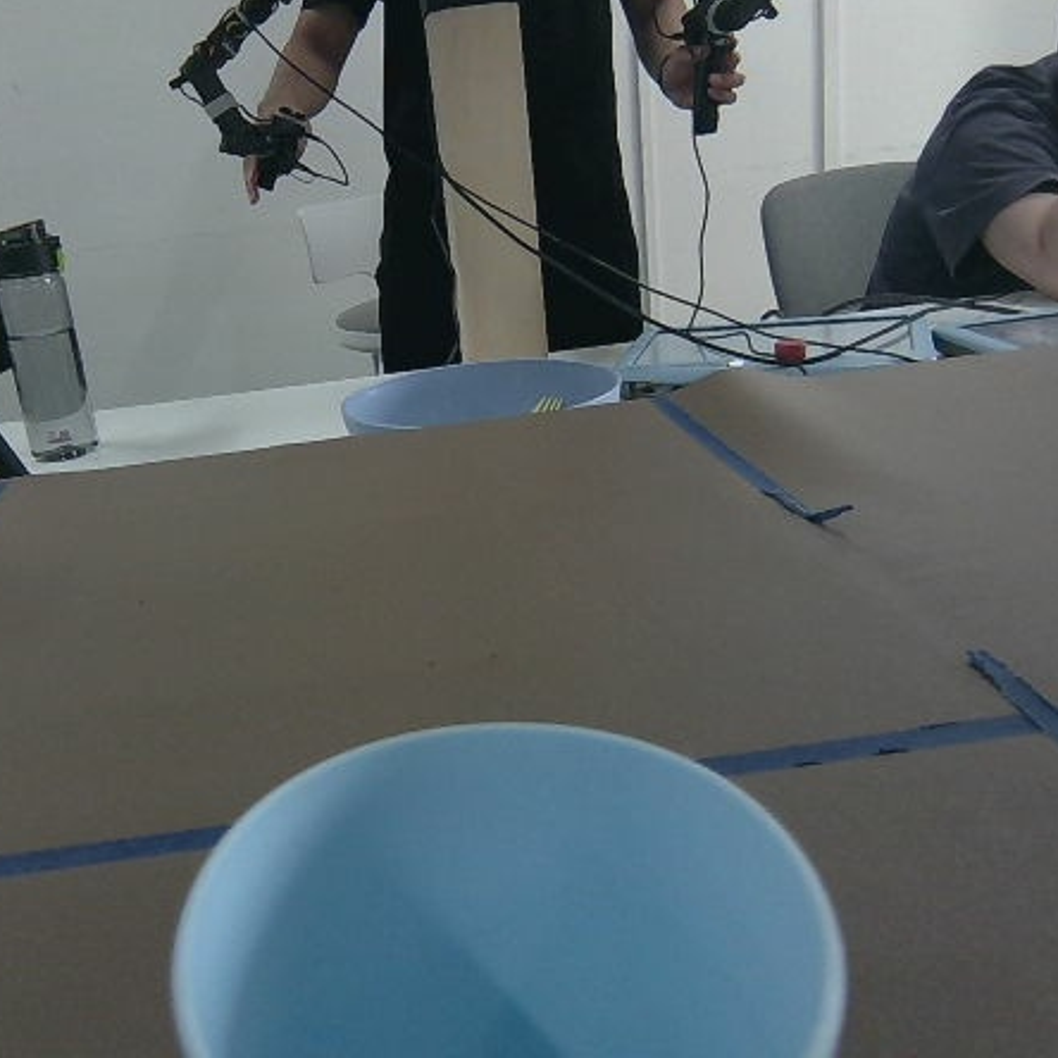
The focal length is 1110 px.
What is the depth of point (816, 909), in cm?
17.0
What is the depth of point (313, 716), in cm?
35.4
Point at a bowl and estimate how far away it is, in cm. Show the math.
Location: (465, 391)
Endpoints: (345, 409), (619, 373)
Span in pixels = sqrt((619 - 345)^2 + (409 - 373)^2) = 276 px
True span: about 19.6 cm
Depth = focal length * true span / span in pixels = 1110 * 19.6 / 276 = 78.8 cm
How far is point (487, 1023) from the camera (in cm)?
20.5
